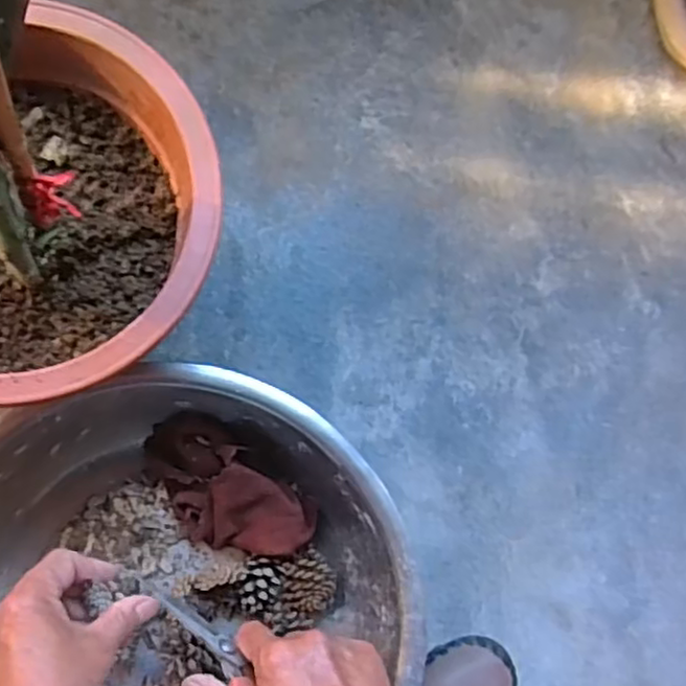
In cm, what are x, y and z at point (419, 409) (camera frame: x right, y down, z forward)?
(6.7, 6.3, 67.2)

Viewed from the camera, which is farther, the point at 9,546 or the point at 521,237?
the point at 521,237

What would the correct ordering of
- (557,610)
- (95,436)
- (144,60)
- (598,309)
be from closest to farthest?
(144,60), (95,436), (557,610), (598,309)

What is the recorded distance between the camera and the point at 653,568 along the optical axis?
0.67 metres

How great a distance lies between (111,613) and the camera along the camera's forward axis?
0.40m

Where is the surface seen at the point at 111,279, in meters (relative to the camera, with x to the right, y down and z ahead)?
(-0.170, -0.046, 0.517)

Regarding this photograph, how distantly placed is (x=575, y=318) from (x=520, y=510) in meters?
0.19

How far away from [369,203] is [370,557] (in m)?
0.34

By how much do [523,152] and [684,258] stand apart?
181 mm

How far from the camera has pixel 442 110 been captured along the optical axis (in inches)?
29.63

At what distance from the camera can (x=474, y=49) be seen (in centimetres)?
77.3

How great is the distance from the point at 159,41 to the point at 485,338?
16.74 inches

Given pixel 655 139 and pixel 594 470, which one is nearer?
pixel 594 470

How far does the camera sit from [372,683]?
393 mm

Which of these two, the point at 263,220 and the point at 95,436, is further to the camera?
the point at 263,220

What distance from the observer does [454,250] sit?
0.72 metres

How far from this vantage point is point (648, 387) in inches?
28.20

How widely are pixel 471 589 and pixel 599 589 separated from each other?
114 millimetres

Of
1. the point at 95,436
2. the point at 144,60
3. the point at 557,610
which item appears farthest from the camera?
the point at 557,610

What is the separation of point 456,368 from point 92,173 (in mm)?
363

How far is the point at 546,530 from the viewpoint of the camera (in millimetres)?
667

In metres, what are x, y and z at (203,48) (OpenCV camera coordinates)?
(-0.139, -0.283, 0.725)

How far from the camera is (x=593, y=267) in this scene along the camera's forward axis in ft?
2.42
